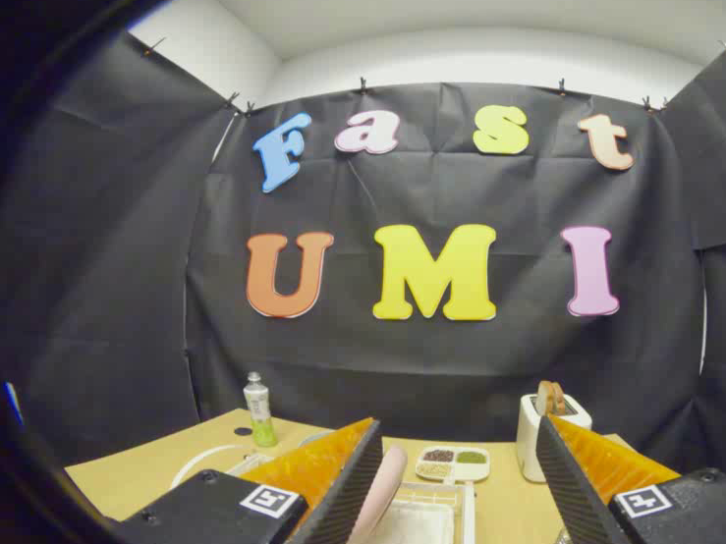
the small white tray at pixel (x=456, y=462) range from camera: 53.2 centimetres.
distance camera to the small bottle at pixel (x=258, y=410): 65.3 centimetres.
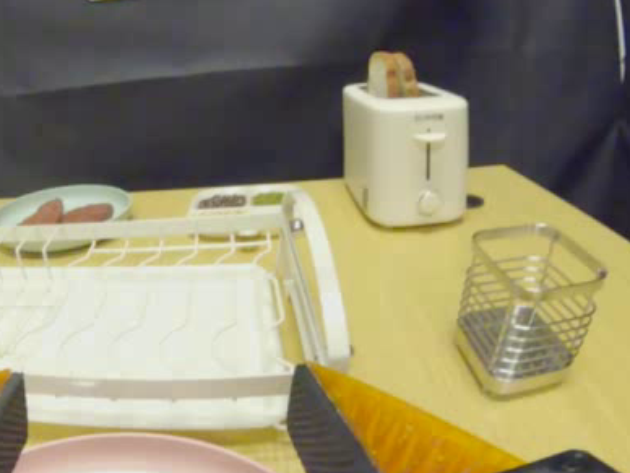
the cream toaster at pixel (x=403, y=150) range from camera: 58.4 centimetres.
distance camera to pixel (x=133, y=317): 42.7 centimetres.
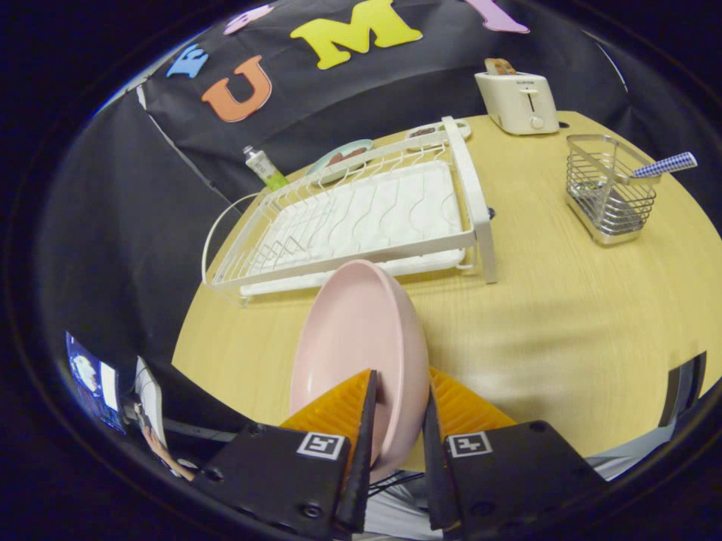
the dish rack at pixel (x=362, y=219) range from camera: 36.7 centimetres.
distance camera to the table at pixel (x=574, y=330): 13.7 centimetres.
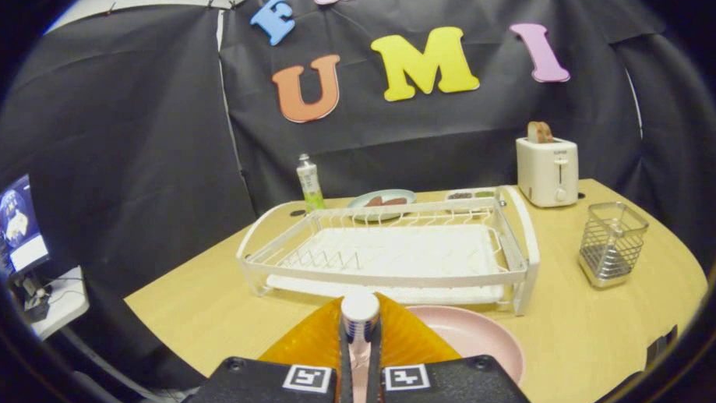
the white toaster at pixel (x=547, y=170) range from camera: 43.8 centimetres.
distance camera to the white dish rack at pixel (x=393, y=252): 43.9 centimetres.
